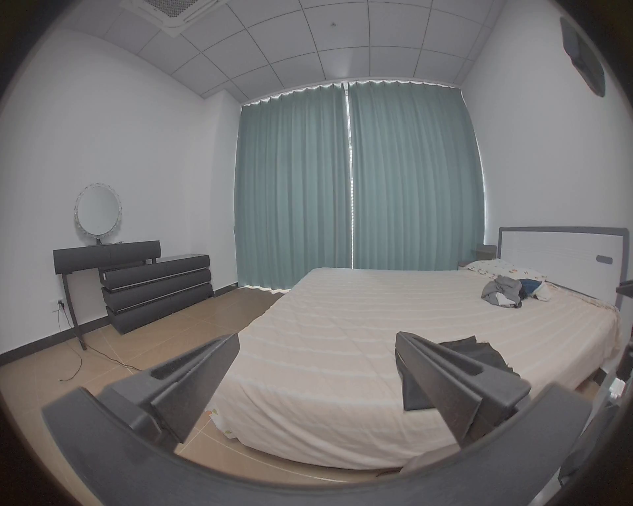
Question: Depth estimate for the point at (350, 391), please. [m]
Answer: It's 0.31 meters away.

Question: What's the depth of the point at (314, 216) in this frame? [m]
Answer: About 2.05 meters.

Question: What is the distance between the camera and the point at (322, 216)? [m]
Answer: 2.03 meters.

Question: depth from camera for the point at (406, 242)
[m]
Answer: Roughly 1.83 meters from the viewpoint.

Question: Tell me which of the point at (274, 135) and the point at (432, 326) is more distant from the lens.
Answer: I'd go with the point at (274, 135).

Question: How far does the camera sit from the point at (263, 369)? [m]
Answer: It's roughly 0.37 meters from the lens.

